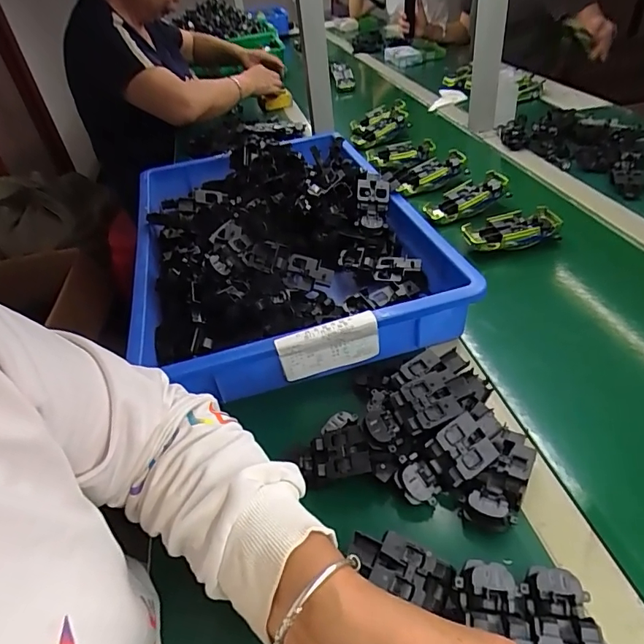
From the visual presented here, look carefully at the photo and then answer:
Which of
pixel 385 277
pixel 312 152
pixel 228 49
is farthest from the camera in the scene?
pixel 228 49

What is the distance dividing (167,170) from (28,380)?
0.723 meters

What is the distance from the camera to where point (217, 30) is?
2.105m

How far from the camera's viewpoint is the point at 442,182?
827 mm

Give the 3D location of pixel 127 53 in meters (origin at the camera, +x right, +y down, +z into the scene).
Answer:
(-0.463, -0.639, 1.119)

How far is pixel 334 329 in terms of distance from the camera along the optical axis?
45.6 centimetres

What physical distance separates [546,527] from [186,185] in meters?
0.766

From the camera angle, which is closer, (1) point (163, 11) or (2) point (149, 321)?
(2) point (149, 321)

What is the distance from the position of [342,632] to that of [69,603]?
130 millimetres

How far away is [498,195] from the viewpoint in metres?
0.745

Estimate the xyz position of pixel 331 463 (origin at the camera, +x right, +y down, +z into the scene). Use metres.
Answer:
(0.008, 0.120, 0.399)

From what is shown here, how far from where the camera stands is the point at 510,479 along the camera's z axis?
1.222 feet

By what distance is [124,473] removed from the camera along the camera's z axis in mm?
310

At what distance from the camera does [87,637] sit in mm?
228

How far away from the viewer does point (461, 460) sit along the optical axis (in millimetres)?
384

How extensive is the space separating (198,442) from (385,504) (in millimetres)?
175

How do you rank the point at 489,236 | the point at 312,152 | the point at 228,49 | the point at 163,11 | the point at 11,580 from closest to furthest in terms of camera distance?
the point at 11,580, the point at 489,236, the point at 312,152, the point at 163,11, the point at 228,49

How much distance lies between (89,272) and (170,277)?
94.3cm

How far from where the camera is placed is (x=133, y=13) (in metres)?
1.275

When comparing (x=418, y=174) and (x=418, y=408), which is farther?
(x=418, y=174)

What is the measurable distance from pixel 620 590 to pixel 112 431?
0.358m

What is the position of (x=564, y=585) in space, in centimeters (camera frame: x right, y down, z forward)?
(16.1, 17.5, 31.3)

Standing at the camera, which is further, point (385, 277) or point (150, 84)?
point (150, 84)
